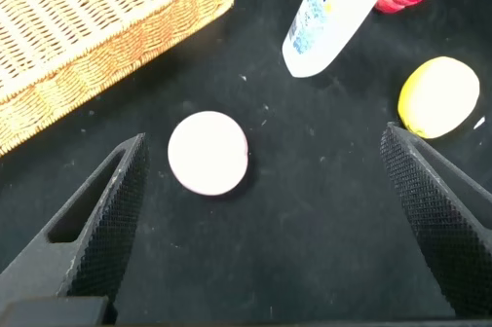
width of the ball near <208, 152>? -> 6.5 cm.
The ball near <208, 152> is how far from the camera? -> 25.0 cm.
